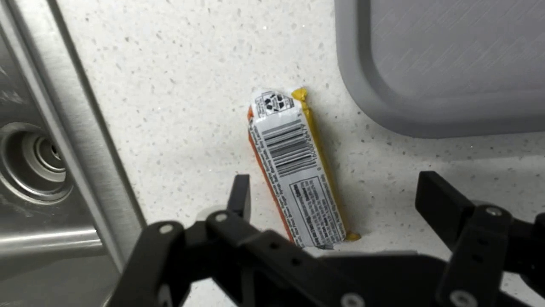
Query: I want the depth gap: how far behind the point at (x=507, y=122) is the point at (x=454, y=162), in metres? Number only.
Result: 0.029
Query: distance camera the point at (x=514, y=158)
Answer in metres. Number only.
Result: 0.200
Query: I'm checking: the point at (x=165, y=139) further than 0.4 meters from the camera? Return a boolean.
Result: False
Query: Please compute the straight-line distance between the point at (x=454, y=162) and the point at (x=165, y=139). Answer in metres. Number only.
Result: 0.198
